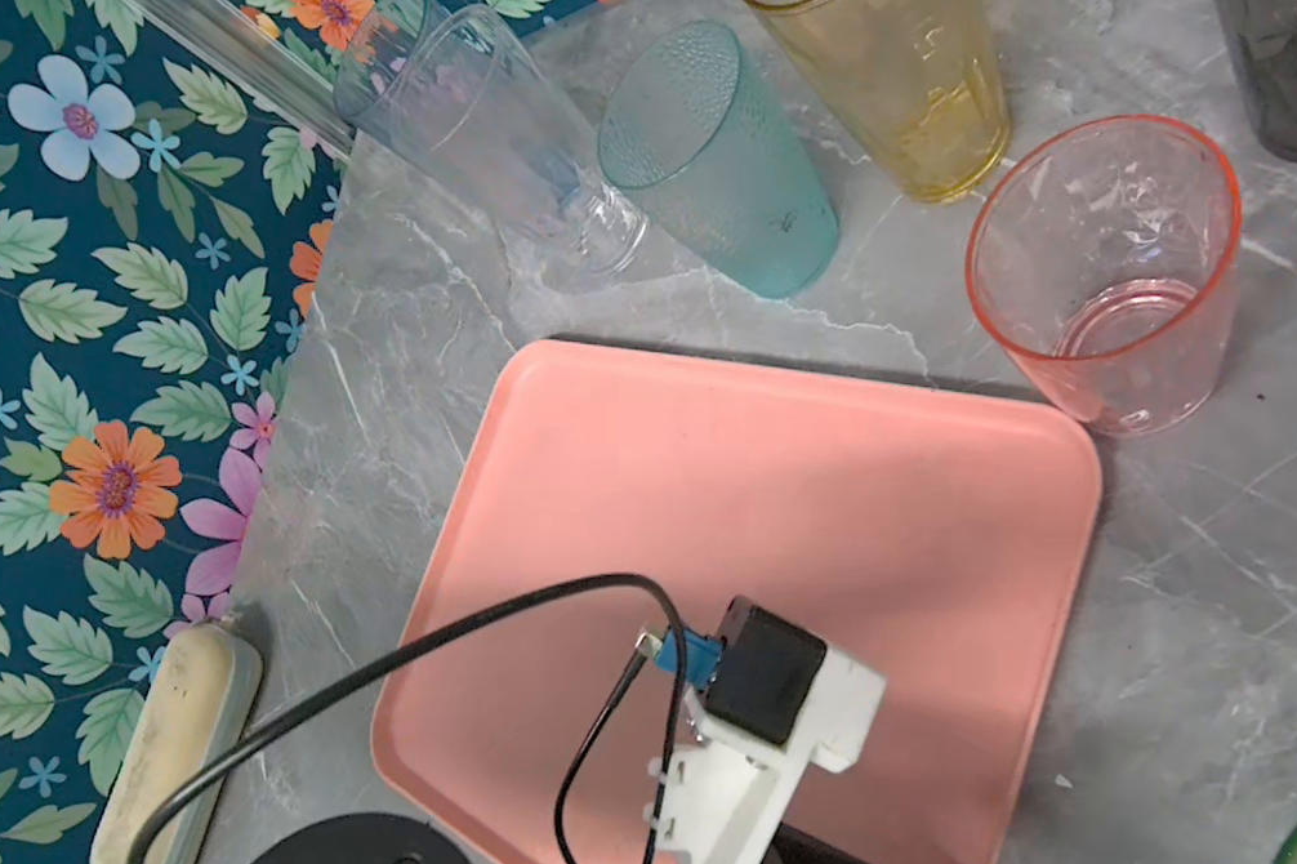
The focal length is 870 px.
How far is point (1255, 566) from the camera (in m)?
0.308
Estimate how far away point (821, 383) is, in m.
0.432
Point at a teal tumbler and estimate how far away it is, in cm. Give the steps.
Position in the image: (702, 151)
Edge pixels: (651, 219), (789, 124)
Size in pixels = sqrt((789 - 651)**2 + (219 - 124)**2) = 168 px
Actual size ~ 7.2 cm
Depth = focal length * actual size / size in pixels = 870 * 7.2 / 168 = 37.3 cm
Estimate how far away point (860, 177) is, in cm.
46.0
